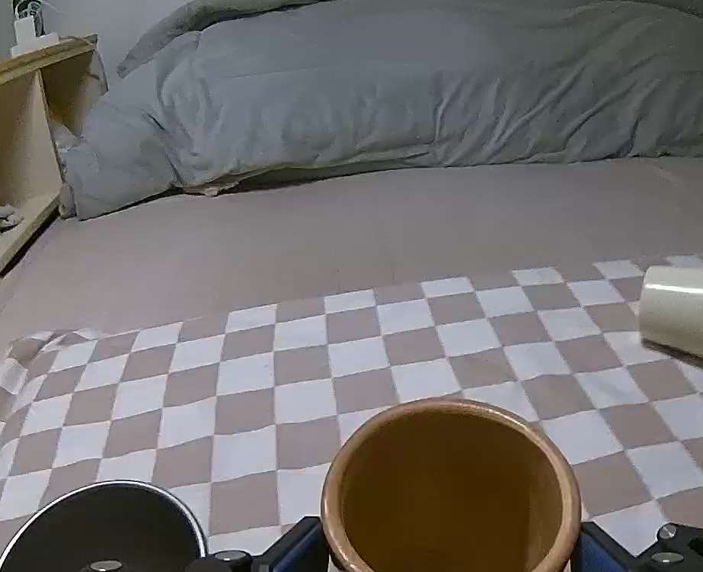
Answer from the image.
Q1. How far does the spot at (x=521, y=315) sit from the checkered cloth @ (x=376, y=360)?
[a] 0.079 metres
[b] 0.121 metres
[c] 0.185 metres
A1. [b]

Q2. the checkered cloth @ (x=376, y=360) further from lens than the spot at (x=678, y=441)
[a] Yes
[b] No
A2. [a]

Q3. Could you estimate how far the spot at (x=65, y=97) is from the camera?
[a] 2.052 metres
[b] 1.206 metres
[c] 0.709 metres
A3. [b]

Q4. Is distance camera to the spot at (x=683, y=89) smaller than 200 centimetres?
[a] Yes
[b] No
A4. [a]

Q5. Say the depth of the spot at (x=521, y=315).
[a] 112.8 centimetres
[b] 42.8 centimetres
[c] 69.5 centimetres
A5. [b]

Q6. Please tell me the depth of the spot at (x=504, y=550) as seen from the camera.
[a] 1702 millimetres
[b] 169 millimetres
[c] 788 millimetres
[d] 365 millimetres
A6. [b]

